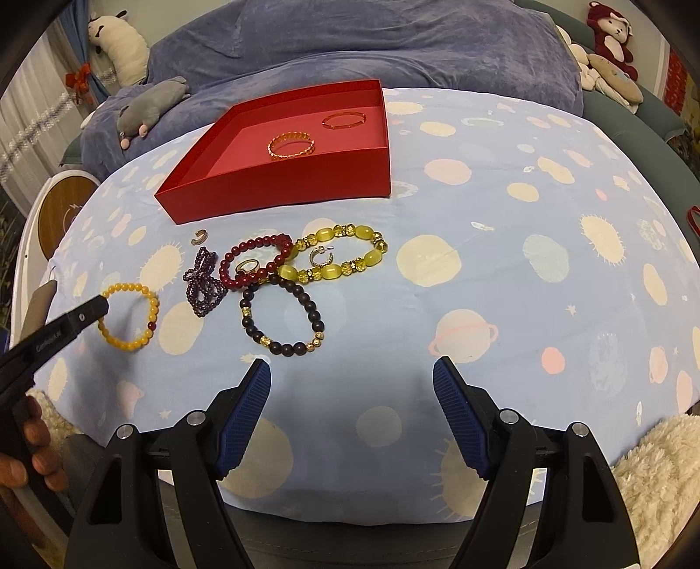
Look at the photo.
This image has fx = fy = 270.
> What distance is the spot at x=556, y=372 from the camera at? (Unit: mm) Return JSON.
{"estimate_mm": 131}
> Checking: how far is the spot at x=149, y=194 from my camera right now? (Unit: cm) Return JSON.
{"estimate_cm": 32}
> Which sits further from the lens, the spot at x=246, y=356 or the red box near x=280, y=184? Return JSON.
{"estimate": "red box near x=280, y=184"}
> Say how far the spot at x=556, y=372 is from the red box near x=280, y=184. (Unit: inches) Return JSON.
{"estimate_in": 10}
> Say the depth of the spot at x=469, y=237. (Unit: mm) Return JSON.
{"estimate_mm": 193}
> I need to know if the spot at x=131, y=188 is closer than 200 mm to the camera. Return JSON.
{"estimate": false}
